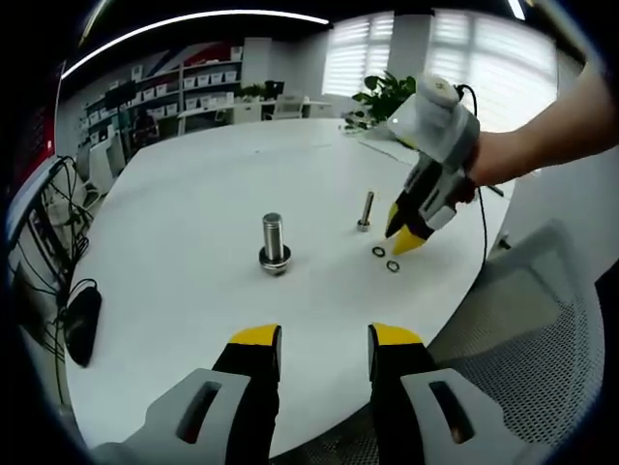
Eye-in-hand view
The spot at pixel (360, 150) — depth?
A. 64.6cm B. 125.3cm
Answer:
A. 64.6cm
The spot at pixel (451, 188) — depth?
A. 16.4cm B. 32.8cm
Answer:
A. 16.4cm
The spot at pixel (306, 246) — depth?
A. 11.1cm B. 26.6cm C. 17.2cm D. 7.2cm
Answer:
B. 26.6cm
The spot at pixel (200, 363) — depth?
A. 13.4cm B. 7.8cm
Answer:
A. 13.4cm
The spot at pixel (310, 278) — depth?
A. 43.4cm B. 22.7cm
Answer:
B. 22.7cm
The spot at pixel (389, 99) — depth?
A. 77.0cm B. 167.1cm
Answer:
A. 77.0cm
